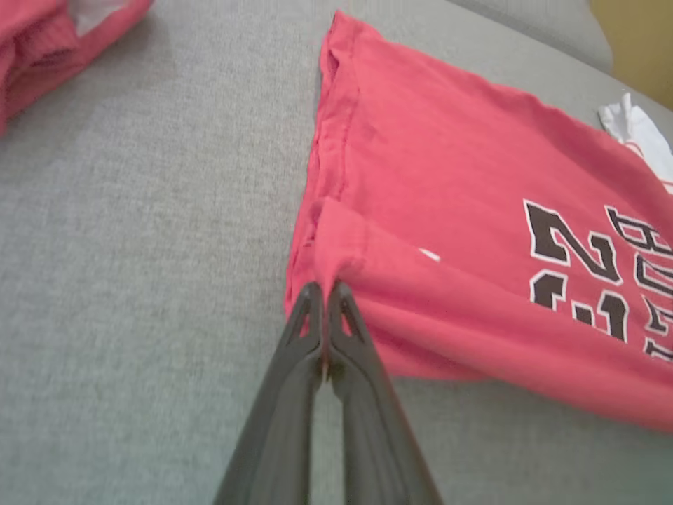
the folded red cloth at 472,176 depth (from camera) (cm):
22.7
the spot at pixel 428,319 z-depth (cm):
14.3
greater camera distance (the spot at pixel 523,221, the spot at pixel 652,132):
spot at pixel 652,132
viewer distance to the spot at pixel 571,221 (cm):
24.2
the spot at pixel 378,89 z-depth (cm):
22.9
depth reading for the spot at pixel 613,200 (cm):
27.5
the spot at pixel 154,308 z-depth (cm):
13.5
